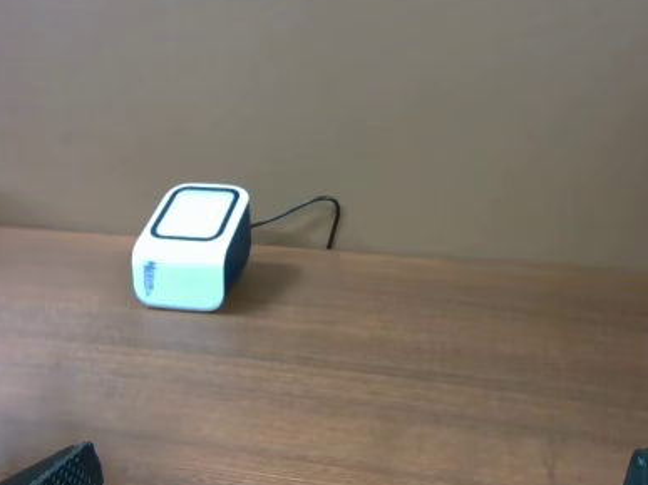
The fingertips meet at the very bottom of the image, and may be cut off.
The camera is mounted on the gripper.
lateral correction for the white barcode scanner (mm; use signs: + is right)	-155
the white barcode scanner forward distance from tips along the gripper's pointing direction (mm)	386
